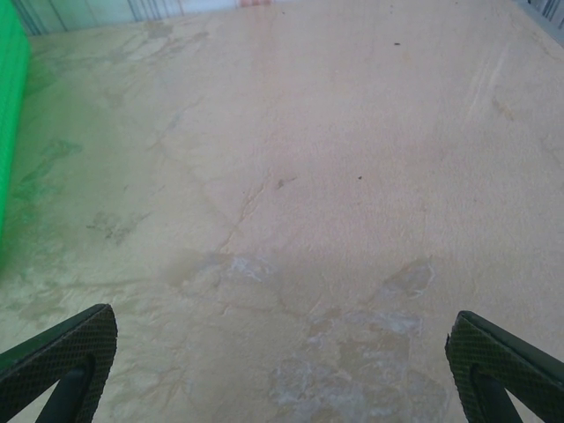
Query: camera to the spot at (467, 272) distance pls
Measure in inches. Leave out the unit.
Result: 6.3
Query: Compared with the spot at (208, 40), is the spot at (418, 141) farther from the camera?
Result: nope
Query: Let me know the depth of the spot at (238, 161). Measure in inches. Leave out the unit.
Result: 8.6
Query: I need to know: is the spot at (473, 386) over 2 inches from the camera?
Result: yep
